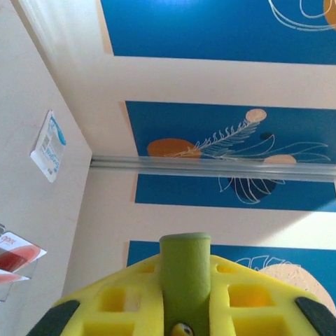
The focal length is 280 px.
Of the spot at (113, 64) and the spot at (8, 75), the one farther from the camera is the spot at (113, 64).
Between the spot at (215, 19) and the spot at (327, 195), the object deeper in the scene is the spot at (327, 195).
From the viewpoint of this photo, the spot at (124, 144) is 797 mm away.
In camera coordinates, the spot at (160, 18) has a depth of 451 mm.
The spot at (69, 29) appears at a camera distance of 477 mm.
